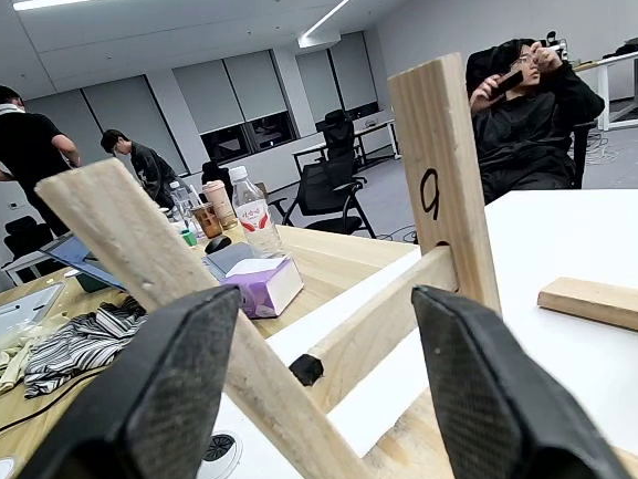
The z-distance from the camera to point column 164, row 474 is 57 millimeters.
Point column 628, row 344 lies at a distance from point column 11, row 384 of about 804 millimeters.
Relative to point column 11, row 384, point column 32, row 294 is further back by 533 millimeters.
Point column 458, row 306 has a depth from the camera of 75 millimeters.
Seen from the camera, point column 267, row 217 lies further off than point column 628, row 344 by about 378 millimeters.
